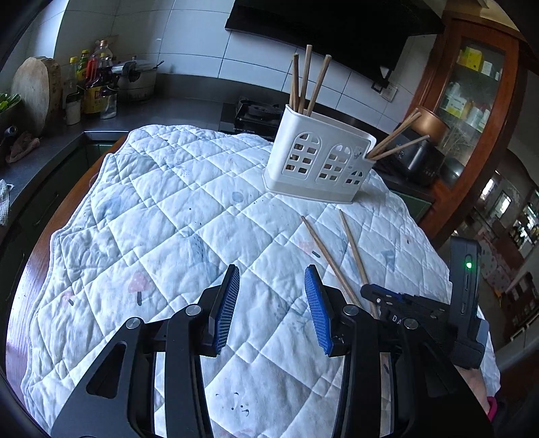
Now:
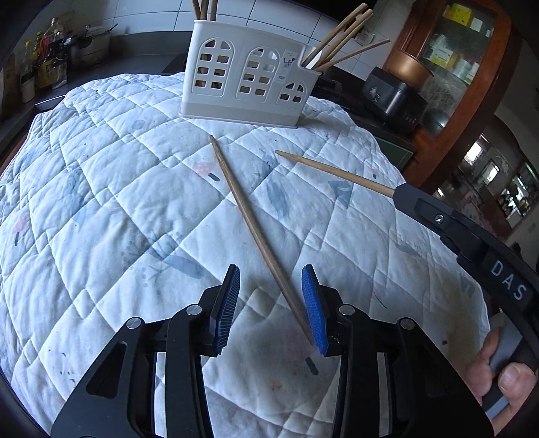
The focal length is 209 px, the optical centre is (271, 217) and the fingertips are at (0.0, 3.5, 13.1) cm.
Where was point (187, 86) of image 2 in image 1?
[278, 167]
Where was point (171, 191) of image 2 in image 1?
[294, 266]
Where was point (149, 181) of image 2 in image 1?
[274, 257]
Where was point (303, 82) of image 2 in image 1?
[363, 169]
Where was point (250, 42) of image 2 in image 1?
[333, 139]
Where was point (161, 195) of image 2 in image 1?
[289, 270]
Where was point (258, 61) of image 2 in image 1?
[336, 154]
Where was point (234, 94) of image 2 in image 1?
[315, 178]
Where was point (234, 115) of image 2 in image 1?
[311, 194]
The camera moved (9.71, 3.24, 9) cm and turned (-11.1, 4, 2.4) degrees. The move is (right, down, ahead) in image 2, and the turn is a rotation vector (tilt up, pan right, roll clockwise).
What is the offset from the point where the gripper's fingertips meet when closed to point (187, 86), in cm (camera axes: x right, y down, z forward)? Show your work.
Match in image 1: (278, 167)
Lens distortion: too large to triangulate
Depth ≈ 22.0 cm
Right of the camera ≈ -11.2 cm
Down from the camera ≈ -17.5 cm
Offset = (right, down, depth) - fingertips = (-11.2, -17.5, 22.0) - (0.0, 3.5, 13.1) = (-11.2, -21.0, 8.9) cm
Between the fingers? no
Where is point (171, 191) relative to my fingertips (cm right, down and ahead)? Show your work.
Match in image 1: (294, 266)
Lens distortion: too large to triangulate
Depth ≈ 16.5 cm
Right of the camera ≈ -8.7 cm
Down from the camera ≈ -2.3 cm
Offset = (right, down, depth) - fingertips = (-8.7, -2.3, 16.5) - (0.0, 3.5, 13.1) = (-8.7, -5.8, 3.4) cm
Between the fingers? no
